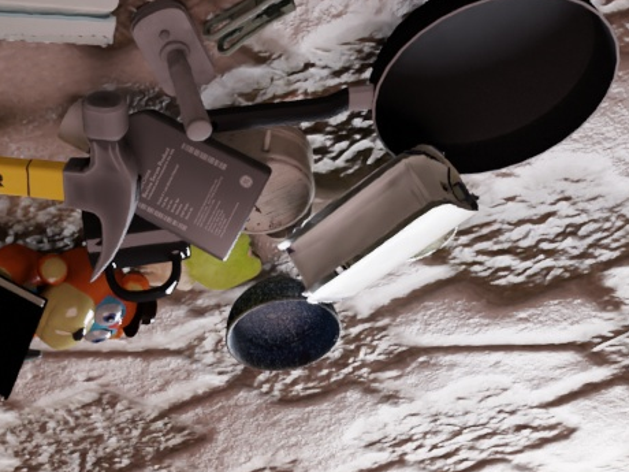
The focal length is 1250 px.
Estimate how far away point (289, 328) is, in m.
1.209
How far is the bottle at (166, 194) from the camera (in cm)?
104.7
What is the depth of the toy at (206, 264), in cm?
118.5
